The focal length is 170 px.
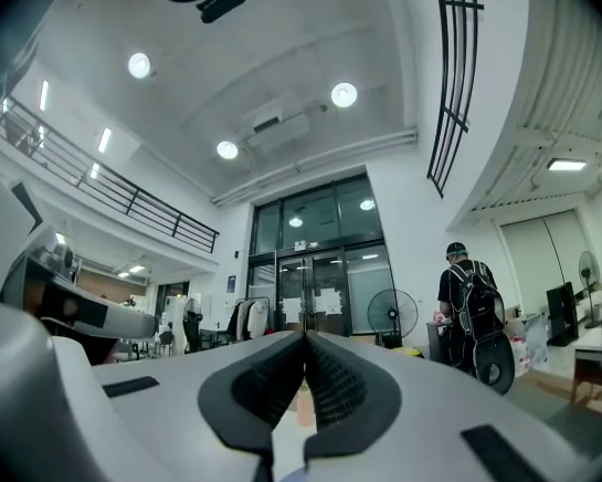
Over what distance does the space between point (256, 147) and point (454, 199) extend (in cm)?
534.4

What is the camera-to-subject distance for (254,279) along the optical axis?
4.779 m

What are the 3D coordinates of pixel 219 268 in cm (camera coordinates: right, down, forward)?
(-261.0, 84.3, 502.3)

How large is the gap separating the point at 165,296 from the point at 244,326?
546.0cm

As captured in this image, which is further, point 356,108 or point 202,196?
point 202,196

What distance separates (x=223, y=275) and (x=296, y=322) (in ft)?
8.719

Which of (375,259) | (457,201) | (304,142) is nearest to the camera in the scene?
(457,201)

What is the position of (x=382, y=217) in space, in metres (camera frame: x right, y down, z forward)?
(1.836, -0.550, 3.539)

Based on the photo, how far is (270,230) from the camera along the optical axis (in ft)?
17.377

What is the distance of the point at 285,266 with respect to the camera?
4.416m

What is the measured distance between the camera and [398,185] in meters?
3.648

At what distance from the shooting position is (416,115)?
10.081 ft

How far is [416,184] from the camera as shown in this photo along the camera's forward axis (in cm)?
344.0

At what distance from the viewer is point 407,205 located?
11.084ft

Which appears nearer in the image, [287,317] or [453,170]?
[453,170]

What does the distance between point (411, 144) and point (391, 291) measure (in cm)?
402.3

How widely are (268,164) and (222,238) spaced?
3023 mm

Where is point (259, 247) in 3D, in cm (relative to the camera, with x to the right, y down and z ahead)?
(-133.1, 18.8, 523.7)

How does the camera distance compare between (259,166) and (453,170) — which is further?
(259,166)

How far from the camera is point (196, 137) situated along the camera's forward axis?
443.4 centimetres

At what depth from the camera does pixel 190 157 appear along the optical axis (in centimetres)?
477.0

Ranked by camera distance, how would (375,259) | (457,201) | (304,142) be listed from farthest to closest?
(304,142) > (375,259) > (457,201)

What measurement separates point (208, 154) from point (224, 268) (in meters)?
3.882
